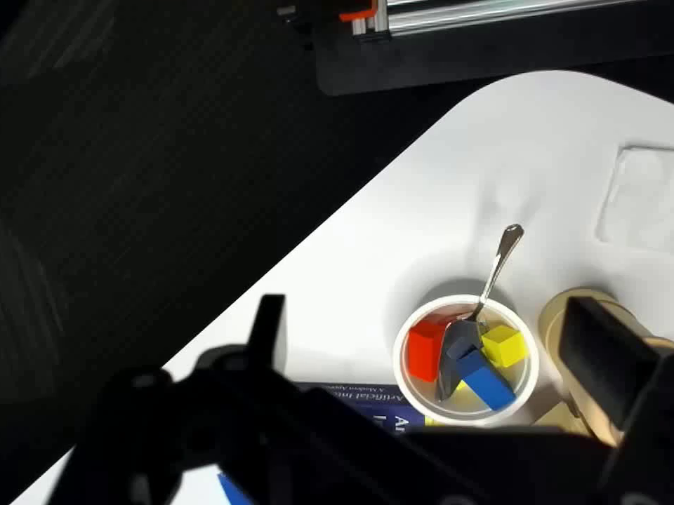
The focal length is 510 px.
Prompt: What distance is the spot at pixel (465, 394) from the camera at, in metres? Round it. Leave out the unit.
Response: 0.6

Prompt: What distance is the spot at pixel (205, 191) from the camera at, in metres? Round it. Leave out the unit.
Response: 1.5

Prompt: What distance is the spot at pixel (50, 66) from the camera at, in metres? Round it. Leave out the unit.
Response: 1.5

Prompt: What distance is the spot at pixel (191, 167) from the camera at, in metres? Round it. Leave out the unit.
Response: 1.5

Prompt: What distance is the spot at pixel (489, 94) from the camera at, in metres? Round it. Leave out the unit.
Response: 0.6

Prompt: What distance is the spot at pixel (371, 126) from the camera at, in metres? Round it. Leave out the unit.
Response: 1.4

